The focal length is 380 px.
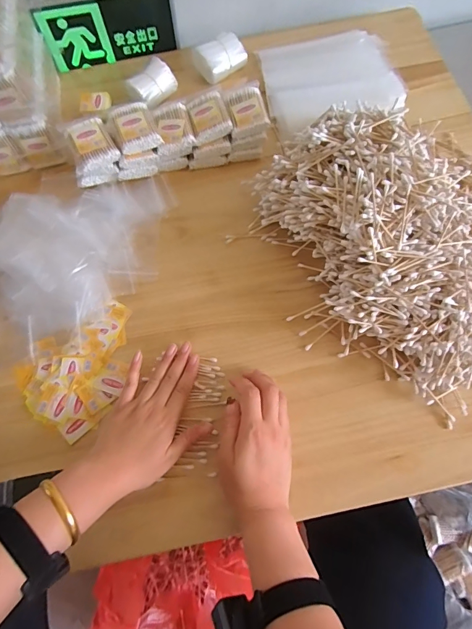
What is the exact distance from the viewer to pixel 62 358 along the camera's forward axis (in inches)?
19.22

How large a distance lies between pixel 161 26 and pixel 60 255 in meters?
0.447

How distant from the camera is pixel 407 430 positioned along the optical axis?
446 mm

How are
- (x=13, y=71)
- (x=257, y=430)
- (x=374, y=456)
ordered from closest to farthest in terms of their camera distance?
(x=257, y=430) < (x=374, y=456) < (x=13, y=71)

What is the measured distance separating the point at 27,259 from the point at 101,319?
0.418 feet

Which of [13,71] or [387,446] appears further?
[13,71]

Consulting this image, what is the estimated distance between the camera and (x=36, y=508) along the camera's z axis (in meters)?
0.338

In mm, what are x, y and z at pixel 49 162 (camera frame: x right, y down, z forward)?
(-290, -236, 593)

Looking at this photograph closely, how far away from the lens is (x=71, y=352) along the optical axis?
495 mm

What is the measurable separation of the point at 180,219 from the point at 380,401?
0.369m

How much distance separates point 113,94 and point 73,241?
0.365 metres

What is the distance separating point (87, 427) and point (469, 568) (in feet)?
2.607

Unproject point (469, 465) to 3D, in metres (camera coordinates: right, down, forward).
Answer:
(0.260, 0.168, 0.424)

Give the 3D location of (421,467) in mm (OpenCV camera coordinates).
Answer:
(208, 172, 427)

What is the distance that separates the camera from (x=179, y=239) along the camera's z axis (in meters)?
0.548

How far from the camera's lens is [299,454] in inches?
17.16

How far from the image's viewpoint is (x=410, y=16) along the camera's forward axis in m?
0.677

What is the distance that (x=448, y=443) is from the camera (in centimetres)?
43.5

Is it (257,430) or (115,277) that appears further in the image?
(115,277)

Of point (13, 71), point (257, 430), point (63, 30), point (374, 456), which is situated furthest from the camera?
point (63, 30)

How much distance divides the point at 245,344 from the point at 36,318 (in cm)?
27.7

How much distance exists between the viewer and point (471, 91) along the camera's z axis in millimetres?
691

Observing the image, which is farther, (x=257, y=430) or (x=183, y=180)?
(x=183, y=180)
